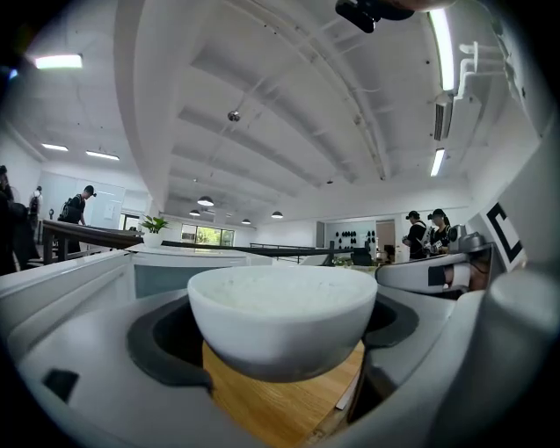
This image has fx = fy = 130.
Between the point at [234, 159] and the point at [243, 198], the one closer to the camera is the point at [234, 159].
Between the point at [175, 129] and the point at [206, 197], the one closer to the camera is the point at [175, 129].
Between the point at [269, 202] and the point at [202, 143], the one closer to the camera is the point at [202, 143].
The range from the camera to the point at [187, 119] is 2.15 m.
The segment joining the point at [234, 159] and the point at [175, 129] has a length of 1.88 m.
The distance of the point at [269, 202] from the point at [187, 119] is about 4.58 m.
In the real scene, the point at [243, 198] and the point at [206, 197] are separated by 2.18 m, point to point.
